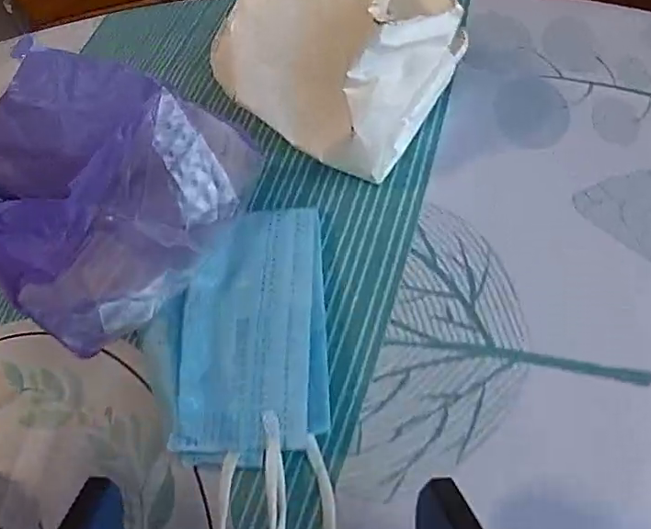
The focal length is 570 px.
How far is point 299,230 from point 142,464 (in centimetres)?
9.5

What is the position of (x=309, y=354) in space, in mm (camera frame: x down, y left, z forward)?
(26, 5, 163)

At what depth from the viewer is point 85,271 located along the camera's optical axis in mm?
162

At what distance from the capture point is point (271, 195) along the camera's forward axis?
0.210 meters

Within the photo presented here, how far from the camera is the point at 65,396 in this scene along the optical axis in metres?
0.190

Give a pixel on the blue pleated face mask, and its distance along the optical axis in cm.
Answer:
(250,340), 16.5 cm

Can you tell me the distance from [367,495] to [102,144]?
0.426 feet

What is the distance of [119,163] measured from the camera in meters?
0.163

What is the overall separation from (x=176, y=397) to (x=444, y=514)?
0.087 meters

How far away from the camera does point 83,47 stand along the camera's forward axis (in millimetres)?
315

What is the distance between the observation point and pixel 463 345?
16.5cm

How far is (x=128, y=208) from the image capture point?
0.167 m

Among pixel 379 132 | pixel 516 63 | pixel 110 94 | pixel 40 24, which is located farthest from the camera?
pixel 40 24

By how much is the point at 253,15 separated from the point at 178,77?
9.3 centimetres

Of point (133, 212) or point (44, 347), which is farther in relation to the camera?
point (44, 347)

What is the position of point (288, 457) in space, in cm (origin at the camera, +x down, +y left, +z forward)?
(5.7, 1.1, 16.0)

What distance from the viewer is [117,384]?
0.187 meters

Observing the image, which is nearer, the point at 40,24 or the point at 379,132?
the point at 379,132
